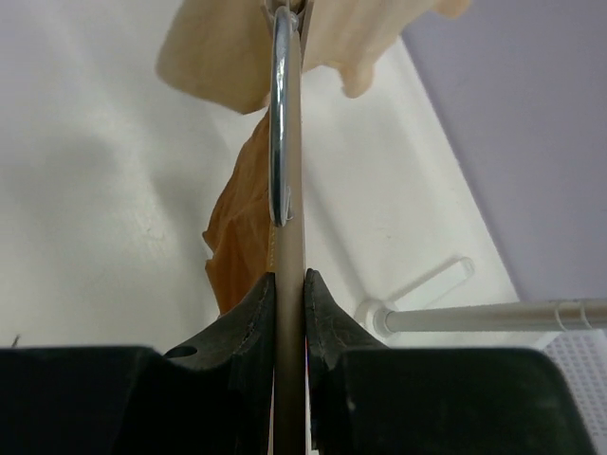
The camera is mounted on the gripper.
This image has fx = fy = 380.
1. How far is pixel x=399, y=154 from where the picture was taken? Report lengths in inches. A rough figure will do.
about 22 in
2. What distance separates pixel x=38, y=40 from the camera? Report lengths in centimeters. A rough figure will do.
about 39 cm
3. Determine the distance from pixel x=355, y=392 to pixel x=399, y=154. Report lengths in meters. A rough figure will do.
about 0.56 m
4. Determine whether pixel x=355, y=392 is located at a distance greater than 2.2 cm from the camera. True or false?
true
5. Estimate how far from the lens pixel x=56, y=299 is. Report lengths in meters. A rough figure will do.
about 0.35 m
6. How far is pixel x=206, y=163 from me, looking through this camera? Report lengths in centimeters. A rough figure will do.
about 44 cm
